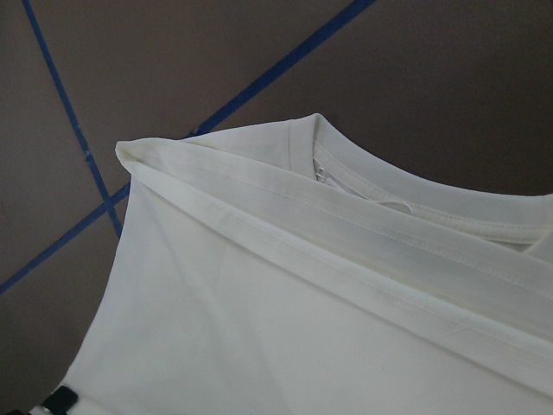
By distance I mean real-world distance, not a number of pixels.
**Calculate the distance from the spot at pixel (274, 237) to the spot at pixel (299, 334).**
7.6 centimeters

**Could you tell me how far apart the spot at pixel (327, 355) and the spot at pixel (167, 152) really are?**
21.8 centimeters

**Can you tell me which is farther away, the spot at pixel (166, 66) or the spot at pixel (299, 334)?**
the spot at pixel (166, 66)

